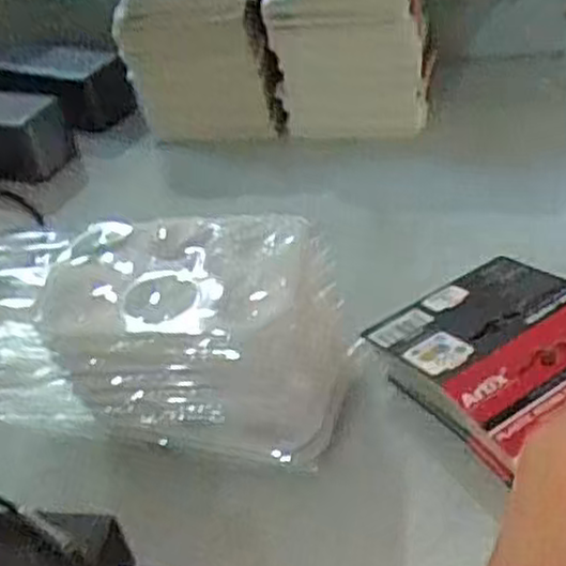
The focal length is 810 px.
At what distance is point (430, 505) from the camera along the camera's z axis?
14.23 inches

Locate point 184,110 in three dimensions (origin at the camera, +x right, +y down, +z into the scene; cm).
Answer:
(-7.9, -13.9, 66.1)

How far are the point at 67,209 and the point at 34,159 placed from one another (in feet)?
0.181

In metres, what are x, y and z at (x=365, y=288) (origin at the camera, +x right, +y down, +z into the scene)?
(0.051, 0.003, 0.502)

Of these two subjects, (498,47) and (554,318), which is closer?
(554,318)

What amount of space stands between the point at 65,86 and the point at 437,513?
506mm

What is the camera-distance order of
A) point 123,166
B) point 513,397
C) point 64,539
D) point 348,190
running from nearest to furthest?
point 64,539 → point 513,397 → point 348,190 → point 123,166

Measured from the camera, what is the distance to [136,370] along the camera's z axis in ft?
1.247

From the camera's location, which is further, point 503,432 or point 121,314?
point 121,314

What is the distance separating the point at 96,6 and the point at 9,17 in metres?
0.091

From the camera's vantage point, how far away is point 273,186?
1.909 feet

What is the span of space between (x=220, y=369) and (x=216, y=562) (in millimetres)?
86

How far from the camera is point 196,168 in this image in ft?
2.018

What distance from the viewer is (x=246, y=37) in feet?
1.983

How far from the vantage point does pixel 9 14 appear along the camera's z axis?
0.755 m

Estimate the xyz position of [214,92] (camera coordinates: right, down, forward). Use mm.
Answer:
(-54, -150, 643)

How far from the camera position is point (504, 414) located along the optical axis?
344mm

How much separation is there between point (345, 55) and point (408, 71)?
0.048m

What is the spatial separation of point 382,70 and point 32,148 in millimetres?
272

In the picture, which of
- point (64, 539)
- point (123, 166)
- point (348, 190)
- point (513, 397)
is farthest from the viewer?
point (123, 166)

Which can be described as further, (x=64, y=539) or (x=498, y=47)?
(x=498, y=47)

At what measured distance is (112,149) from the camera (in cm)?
65.7

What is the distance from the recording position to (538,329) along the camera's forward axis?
37.9cm
